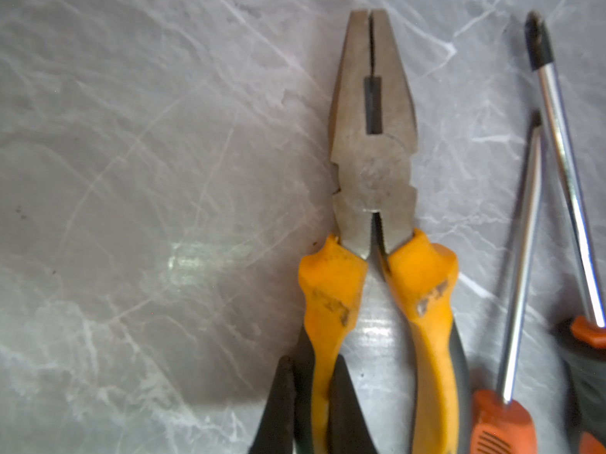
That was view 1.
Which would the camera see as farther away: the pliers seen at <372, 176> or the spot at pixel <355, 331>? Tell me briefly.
The spot at pixel <355, 331>, I'd say.

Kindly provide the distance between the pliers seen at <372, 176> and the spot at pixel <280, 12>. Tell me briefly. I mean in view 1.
I get 5.5 cm.

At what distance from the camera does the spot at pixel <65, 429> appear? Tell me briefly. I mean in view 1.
It's 10.0 cm away.

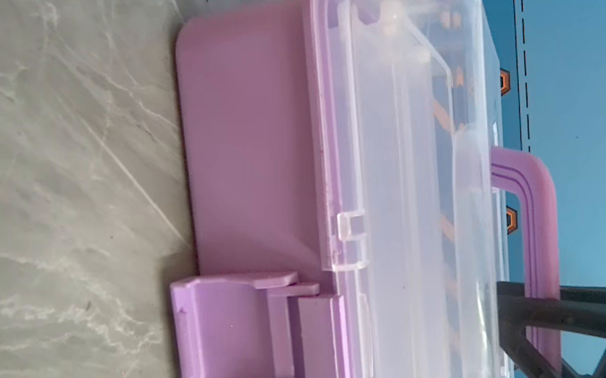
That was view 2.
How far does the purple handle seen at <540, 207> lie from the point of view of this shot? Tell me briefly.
Around 17.8 cm.

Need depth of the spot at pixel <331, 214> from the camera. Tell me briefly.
Depth: 16.7 cm.

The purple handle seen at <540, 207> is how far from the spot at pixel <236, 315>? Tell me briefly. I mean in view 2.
Looks like 13.1 cm.

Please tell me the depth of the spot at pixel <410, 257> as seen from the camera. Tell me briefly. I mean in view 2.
Around 16.8 cm.

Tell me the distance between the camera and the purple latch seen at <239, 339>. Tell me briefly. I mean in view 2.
Depth: 19.1 cm.

